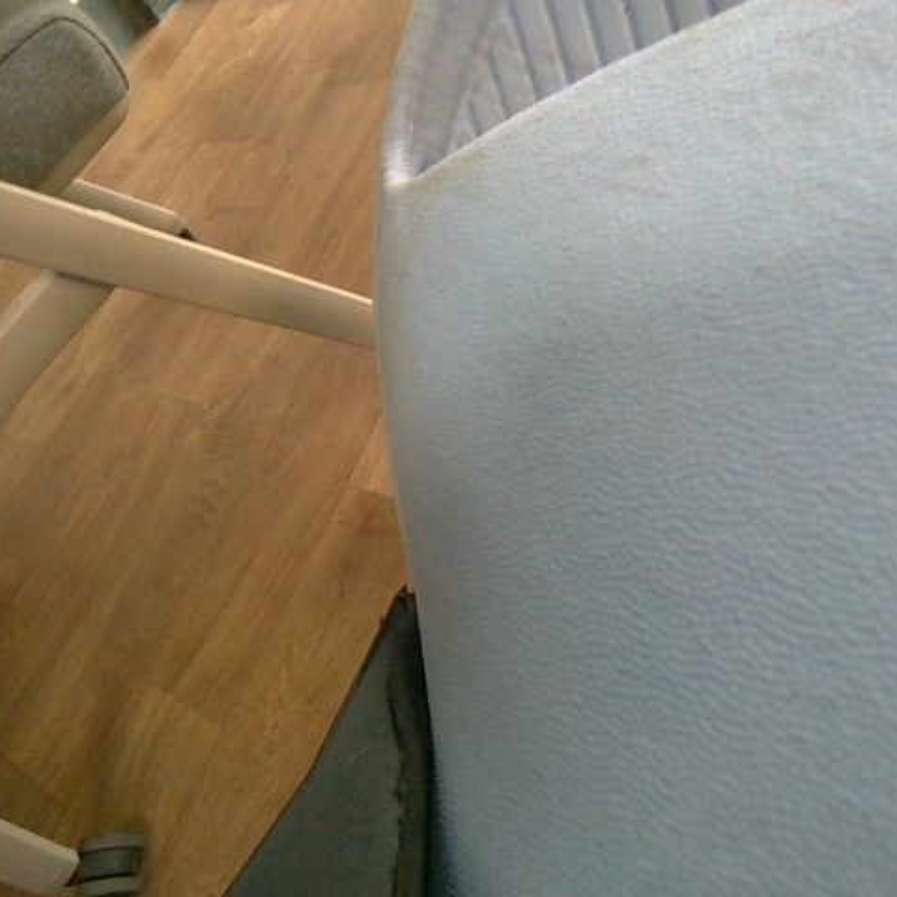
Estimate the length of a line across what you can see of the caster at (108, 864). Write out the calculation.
Actual size ≈ 4.7 cm
Endpoints: (79, 864), (141, 864)
Size in the image = 141 - 79 = 62 px
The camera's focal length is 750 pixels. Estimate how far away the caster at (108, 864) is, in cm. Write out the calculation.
Distance from the camera = focal length · actual size / size in the image = 750 · 4.7 / 62 = 56.9 cm
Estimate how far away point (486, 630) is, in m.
0.07
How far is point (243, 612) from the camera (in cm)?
67.7
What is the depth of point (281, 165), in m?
1.02
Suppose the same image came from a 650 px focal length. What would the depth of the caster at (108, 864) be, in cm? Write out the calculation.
Distance from the camera = focal length · actual size / size in the image = 650 · 4.7 / 62 = 49.3 cm
